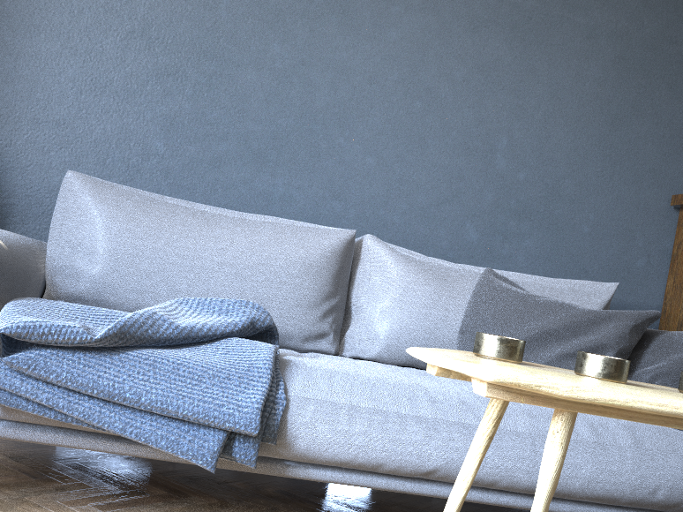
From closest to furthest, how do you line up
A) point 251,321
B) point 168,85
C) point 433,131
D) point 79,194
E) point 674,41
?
point 251,321, point 79,194, point 168,85, point 433,131, point 674,41

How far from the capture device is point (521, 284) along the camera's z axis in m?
2.42

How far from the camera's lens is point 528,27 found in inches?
110

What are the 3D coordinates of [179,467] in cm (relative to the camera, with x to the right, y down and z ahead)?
(-48, 63, 230)

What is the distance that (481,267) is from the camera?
8.13 ft

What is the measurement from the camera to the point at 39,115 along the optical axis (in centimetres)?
243

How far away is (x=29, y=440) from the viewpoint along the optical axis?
5.00 ft

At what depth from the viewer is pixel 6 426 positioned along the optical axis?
1.52m

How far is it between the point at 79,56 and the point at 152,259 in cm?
79

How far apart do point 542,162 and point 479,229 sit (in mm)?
331

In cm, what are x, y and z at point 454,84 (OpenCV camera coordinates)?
(39, -59, 272)

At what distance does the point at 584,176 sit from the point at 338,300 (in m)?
1.10

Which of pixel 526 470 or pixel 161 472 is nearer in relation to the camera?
pixel 526 470

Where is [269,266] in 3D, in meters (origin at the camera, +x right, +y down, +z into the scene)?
(-0.20, 0.03, 2.19)

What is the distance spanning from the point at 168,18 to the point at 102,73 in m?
0.28

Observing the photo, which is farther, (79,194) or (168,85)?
(168,85)

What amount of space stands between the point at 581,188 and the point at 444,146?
534 mm

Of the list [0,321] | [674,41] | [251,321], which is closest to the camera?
[0,321]

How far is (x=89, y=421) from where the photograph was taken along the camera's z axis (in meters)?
1.47

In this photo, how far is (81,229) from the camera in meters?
2.11

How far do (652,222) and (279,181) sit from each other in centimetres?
138

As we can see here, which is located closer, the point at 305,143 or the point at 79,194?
the point at 79,194

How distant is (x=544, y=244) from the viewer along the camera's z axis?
279 centimetres
